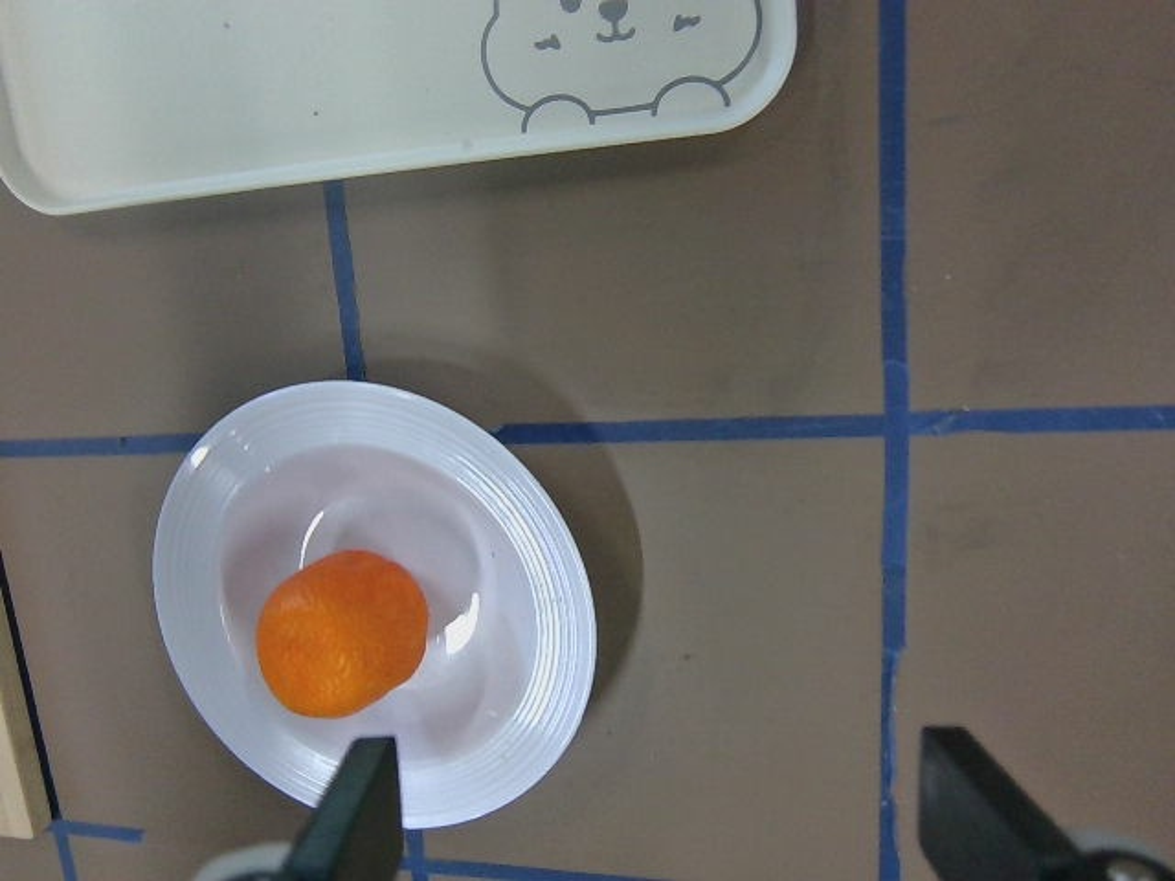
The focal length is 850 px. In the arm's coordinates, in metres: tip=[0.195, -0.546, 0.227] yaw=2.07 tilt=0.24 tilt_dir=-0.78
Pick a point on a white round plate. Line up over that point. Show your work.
White round plate: pixel (320, 468)
Spot straight below the gripper: (735, 488)
Offset right in the image: about -0.191 m
Offset up in the image: about 0.009 m
Image right, in the arm's axes = (cos(yaw), sin(yaw)) = (cos(2.07), sin(2.07)) = (-0.479, 0.878)
Image up, in the arm's axes = (-sin(yaw), cos(yaw)) = (-0.878, -0.479)
Move = offset right * image right + offset up * image up = -0.191 * (-0.479, 0.878) + 0.009 * (-0.878, -0.479) = (0.084, -0.172) m
Target = tip + move = (0.195, -0.546) + (0.084, -0.172) = (0.279, -0.718) m
Distance to move = sqrt(0.084^2 + (-0.172)^2) = 0.191 m
Lined up before moving (within 0.02 m)? 0.191 >= 0.02, so no
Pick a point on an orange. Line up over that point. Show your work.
Orange: pixel (344, 623)
Spot straight below the gripper: (735, 488)
Offset right in the image: about -0.160 m
Offset up in the image: about -0.048 m
Image right, in the arm's axes = (cos(yaw), sin(yaw)) = (cos(2.07), sin(2.07)) = (-0.479, 0.878)
Image up, in the arm's axes = (-sin(yaw), cos(yaw)) = (-0.878, -0.479)
Move = offset right * image right + offset up * image up = -0.160 * (-0.479, 0.878) + (-0.048) * (-0.878, -0.479) = (0.119, -0.117) m
Target = tip + move = (0.195, -0.546) + (0.119, -0.117) = (0.314, -0.663) m
Distance to move = sqrt(0.119^2 + (-0.117)^2) = 0.167 m
Lined up before moving (within 0.02 m)? 0.167 >= 0.02, so no
